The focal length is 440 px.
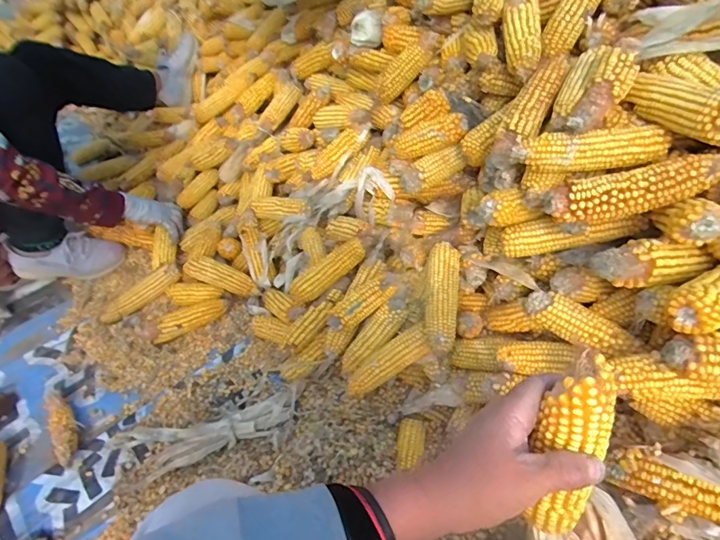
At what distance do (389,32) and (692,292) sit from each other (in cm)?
64.6

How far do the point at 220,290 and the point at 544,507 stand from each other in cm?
77.2

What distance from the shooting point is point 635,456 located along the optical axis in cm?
51.0

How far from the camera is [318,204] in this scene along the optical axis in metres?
0.863

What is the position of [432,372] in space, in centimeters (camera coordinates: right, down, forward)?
(11.6, 16.7, 72.0)

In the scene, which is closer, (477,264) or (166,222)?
(477,264)

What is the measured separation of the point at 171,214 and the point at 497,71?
749mm

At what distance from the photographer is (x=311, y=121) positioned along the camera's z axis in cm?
100.6

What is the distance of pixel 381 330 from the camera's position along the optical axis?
0.733 meters

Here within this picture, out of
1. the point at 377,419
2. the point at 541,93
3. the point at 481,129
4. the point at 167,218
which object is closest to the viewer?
the point at 541,93

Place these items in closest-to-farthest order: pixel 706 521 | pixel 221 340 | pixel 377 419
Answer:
pixel 706 521 < pixel 377 419 < pixel 221 340

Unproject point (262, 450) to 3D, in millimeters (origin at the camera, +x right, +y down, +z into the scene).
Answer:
(-169, 313, 745)

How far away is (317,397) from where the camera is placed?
32.01 inches

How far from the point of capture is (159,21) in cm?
142.3

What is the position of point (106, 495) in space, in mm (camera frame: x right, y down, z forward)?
(-428, 381, 707)

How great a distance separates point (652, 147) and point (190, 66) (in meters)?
1.317

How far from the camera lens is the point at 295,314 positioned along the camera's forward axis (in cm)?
82.2

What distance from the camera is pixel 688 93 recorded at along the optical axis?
50.3 centimetres

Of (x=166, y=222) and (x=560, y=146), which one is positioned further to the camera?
(x=166, y=222)

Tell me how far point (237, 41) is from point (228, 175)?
1.373ft

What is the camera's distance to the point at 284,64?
115.7cm

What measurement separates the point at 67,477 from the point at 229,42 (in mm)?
1169
